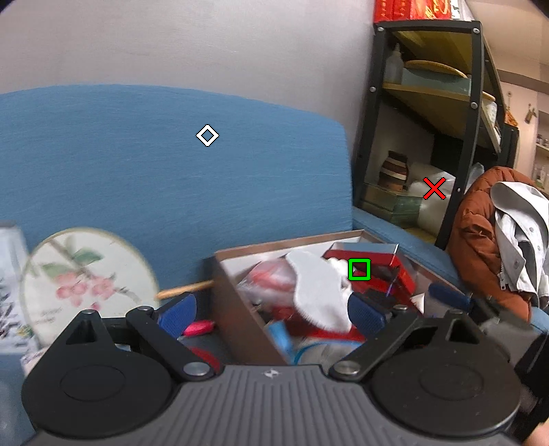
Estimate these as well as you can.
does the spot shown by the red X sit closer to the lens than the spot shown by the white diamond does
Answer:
No.
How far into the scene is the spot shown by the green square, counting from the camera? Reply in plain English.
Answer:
Maybe 36.9 cm.
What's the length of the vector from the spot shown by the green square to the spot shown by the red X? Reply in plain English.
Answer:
Estimated: 52.5 cm.
